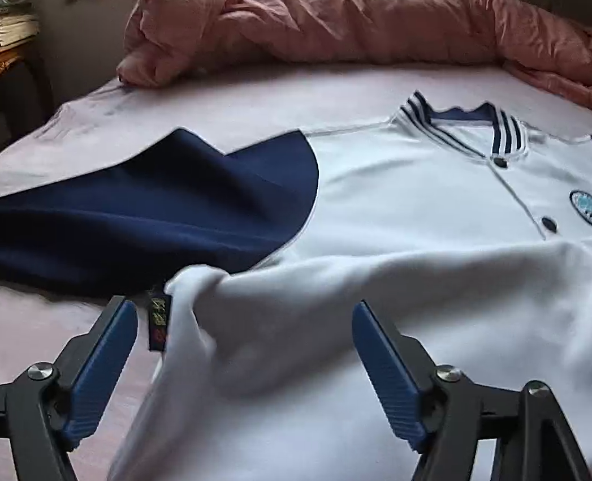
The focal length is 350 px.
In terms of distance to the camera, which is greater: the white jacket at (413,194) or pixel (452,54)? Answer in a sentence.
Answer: Checking the white jacket at (413,194) against pixel (452,54), the farther from the camera turns out to be pixel (452,54).
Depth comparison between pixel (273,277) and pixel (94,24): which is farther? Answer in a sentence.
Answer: Comparing pixel (94,24) and pixel (273,277), the more distant object is pixel (94,24).
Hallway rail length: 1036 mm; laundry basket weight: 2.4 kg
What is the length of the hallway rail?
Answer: The hallway rail is 1036 mm long.
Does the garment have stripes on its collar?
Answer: Yes, there are stripes on its collar.
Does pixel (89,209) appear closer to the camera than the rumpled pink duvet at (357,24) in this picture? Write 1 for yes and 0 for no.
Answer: 1
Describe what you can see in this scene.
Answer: A white jacket with dark sleeves is spread out on a bed with a pale pink sheet, and part of it is lifted into a fold near the gripper. A bunched-up pink cover lies at the back of the bed. The gripper's black fingers with blue pads reach in from the bottom of the picture.
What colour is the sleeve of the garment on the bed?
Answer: The sleeve is navy blue.
